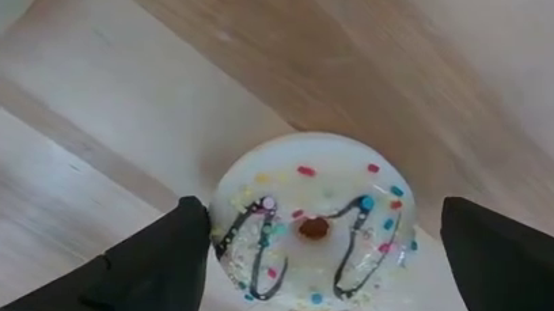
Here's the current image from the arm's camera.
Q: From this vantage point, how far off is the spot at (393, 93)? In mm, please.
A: 99 mm
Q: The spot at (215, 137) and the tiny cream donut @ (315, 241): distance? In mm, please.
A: 35 mm
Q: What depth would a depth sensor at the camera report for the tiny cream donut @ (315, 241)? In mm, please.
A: 106 mm
